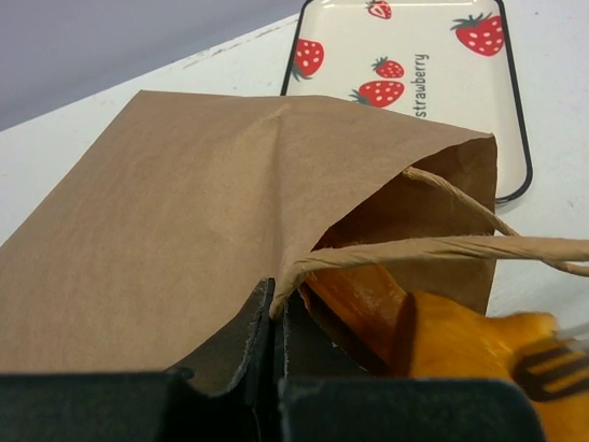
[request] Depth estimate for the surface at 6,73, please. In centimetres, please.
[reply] 52.6
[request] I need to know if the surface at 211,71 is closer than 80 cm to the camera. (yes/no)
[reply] yes
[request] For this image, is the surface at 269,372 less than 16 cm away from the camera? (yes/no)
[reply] yes
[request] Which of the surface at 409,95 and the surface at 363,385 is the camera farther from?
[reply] surface at 409,95
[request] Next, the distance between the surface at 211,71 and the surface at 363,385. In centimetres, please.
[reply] 57.5
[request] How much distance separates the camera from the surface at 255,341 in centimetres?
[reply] 9.0
